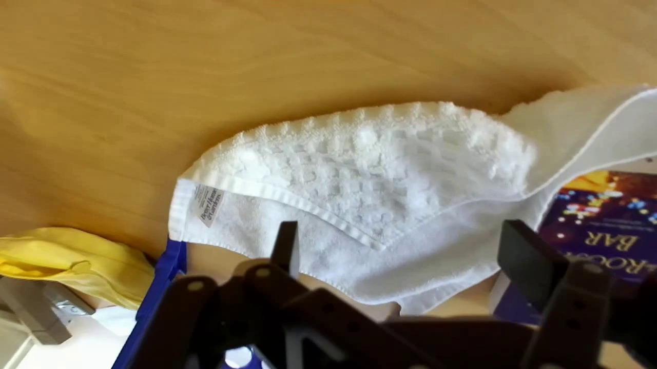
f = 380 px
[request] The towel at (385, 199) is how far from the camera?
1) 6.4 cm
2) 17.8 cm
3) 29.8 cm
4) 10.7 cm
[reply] 3)
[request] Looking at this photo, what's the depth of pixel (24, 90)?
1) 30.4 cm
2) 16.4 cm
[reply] 1)
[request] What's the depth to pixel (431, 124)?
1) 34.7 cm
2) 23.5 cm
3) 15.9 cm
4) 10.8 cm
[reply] 2)
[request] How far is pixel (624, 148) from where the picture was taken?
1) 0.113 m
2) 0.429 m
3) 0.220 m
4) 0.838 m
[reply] 3)
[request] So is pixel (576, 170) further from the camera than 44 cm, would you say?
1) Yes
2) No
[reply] 2)
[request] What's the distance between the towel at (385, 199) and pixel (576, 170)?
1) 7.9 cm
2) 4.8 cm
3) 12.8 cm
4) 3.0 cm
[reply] 3)
